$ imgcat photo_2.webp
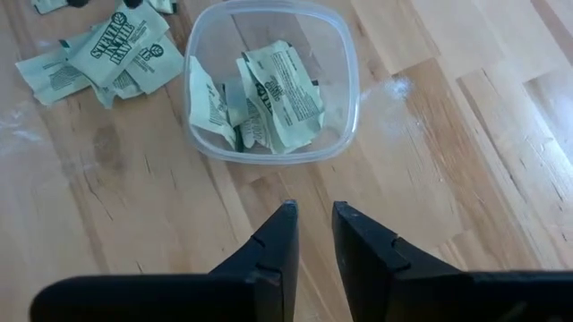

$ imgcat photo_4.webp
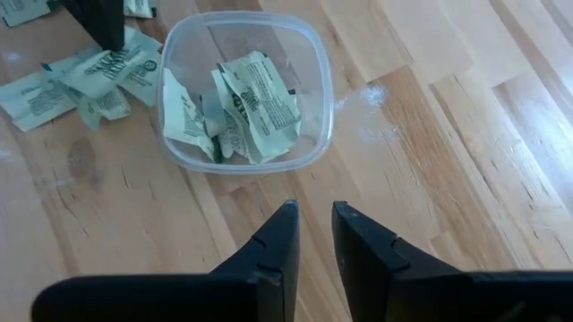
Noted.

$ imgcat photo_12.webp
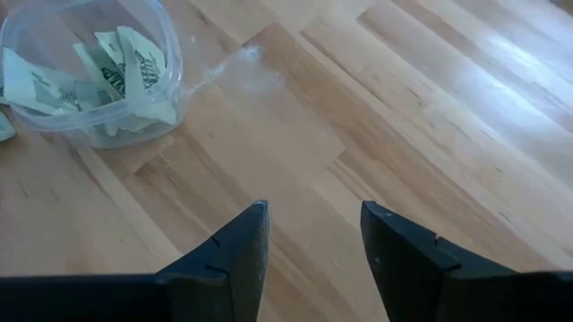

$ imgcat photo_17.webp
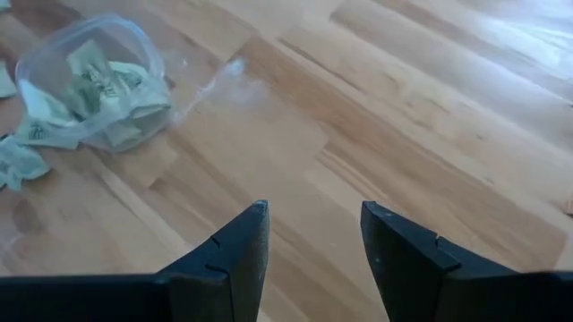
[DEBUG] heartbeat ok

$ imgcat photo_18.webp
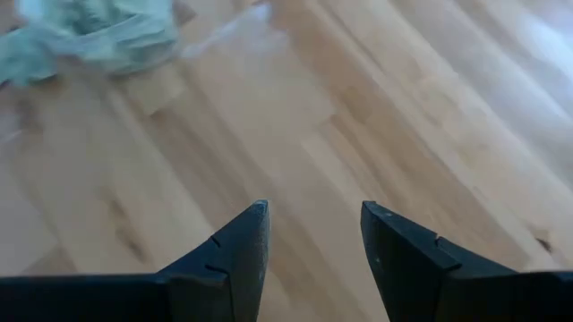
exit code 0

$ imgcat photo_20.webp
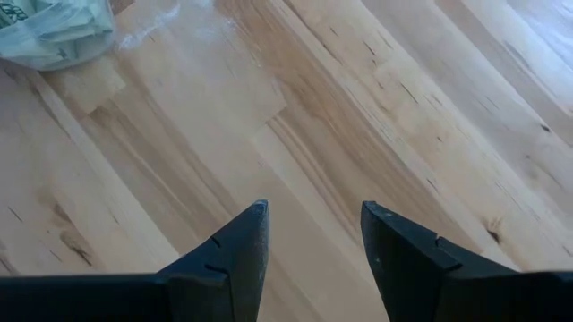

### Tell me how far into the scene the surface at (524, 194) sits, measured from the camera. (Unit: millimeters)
208 mm

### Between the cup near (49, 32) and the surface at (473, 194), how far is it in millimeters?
303 mm

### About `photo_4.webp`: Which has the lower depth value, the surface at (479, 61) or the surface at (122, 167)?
The surface at (122, 167)

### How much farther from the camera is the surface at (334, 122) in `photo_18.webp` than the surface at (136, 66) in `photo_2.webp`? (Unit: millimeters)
31 mm

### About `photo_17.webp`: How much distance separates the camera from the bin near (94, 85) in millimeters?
213 mm

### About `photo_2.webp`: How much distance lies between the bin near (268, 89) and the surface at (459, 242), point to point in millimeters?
157 mm

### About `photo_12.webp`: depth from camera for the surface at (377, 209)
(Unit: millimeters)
98 mm

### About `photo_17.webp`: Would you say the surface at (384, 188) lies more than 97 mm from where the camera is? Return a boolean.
True

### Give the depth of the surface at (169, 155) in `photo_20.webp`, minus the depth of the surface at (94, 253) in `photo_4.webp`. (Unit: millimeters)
34 mm

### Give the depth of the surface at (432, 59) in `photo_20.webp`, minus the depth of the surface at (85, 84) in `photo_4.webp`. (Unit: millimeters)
33 mm

